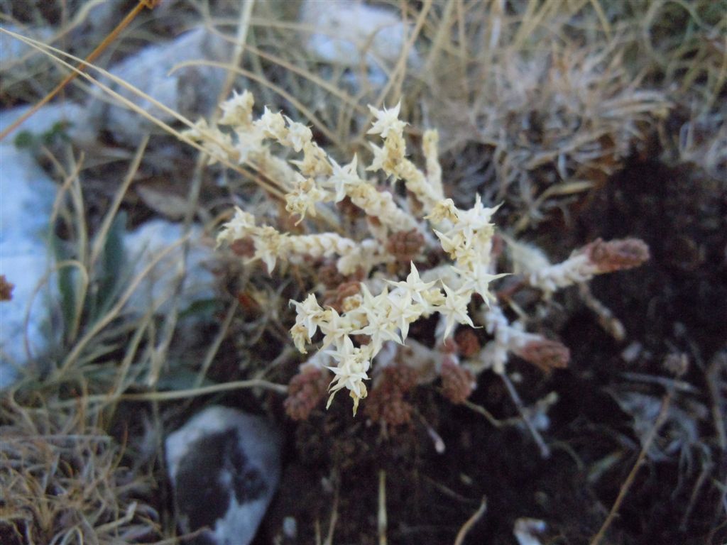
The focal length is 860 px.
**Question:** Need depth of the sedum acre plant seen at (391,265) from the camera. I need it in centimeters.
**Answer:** It's 18.2cm away.

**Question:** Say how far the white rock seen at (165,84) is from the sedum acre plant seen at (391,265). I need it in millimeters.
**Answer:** That's roughly 102mm.

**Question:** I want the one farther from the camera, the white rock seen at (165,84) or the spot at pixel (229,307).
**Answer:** I think the white rock seen at (165,84).

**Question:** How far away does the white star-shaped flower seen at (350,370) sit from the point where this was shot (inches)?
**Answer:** Looks like 5.6in.

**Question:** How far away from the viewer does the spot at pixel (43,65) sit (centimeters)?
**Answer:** The camera is 24.6cm from the spot at pixel (43,65).

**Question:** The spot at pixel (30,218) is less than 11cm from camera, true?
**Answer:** nope

